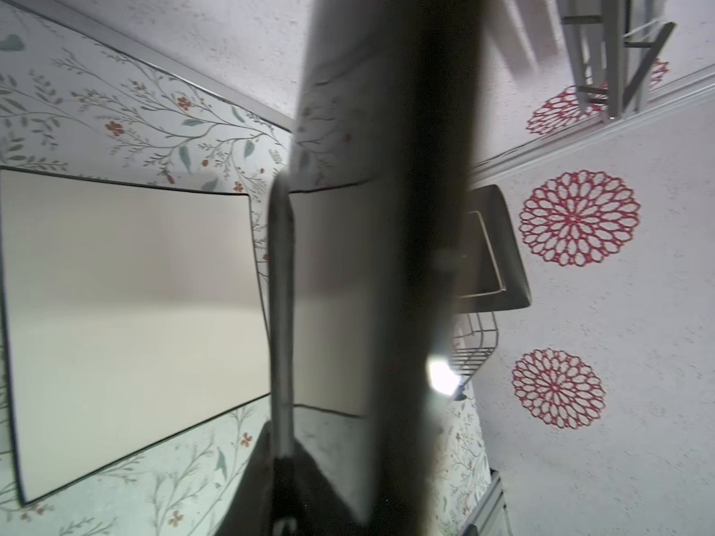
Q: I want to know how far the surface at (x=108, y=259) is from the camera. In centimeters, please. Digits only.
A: 23.7
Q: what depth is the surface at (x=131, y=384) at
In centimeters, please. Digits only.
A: 23.5
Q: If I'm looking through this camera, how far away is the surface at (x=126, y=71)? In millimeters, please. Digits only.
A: 282
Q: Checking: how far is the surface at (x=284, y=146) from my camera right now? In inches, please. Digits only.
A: 17.9
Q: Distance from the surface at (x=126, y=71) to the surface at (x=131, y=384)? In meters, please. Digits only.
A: 0.304
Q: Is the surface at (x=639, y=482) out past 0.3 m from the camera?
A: Yes
